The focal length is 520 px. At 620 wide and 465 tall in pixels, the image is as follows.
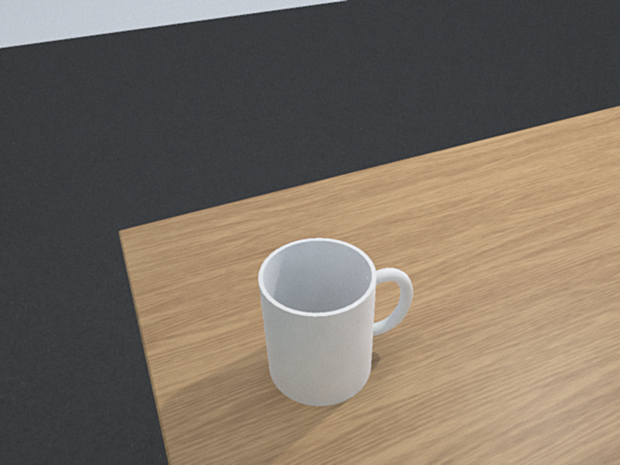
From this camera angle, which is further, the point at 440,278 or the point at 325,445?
the point at 440,278

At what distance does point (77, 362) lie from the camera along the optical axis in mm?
1492

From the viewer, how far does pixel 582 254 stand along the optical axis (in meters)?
0.533

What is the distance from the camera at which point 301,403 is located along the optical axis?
1.312 feet

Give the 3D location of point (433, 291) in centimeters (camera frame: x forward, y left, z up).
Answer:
(49.6, -11.9, -5.7)

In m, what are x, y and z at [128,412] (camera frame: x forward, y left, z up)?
(1.350, 0.474, -0.472)

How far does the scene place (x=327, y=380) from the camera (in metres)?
0.379

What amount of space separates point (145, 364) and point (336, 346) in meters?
1.256

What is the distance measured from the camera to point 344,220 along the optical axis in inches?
23.46

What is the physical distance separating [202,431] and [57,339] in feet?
4.519

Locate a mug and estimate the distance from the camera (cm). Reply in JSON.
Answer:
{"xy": [328, 340], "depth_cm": 35.4}

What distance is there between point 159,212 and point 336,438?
6.095 ft

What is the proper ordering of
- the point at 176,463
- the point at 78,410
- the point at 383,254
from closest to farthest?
1. the point at 176,463
2. the point at 383,254
3. the point at 78,410

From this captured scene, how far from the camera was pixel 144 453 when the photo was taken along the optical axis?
125.7 centimetres

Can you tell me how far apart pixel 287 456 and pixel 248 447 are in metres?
0.029

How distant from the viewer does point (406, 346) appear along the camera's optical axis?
0.442 metres

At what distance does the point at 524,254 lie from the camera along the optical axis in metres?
0.536

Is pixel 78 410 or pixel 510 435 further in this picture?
pixel 78 410
